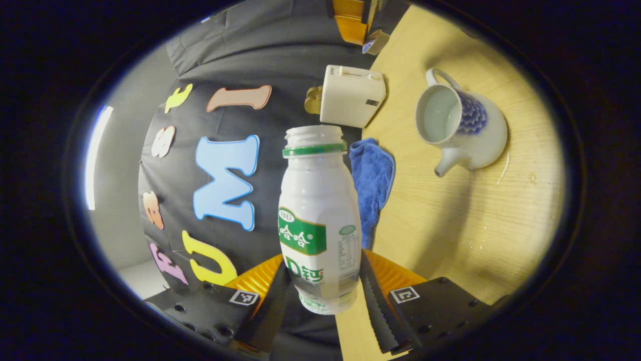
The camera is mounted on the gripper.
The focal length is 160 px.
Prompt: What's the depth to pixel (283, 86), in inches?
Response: about 20 in

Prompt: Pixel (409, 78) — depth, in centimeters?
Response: about 22 cm

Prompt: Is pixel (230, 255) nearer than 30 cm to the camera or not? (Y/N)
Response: N

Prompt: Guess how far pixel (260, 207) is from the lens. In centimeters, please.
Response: about 54 cm

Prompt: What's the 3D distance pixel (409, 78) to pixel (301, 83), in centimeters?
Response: about 45 cm

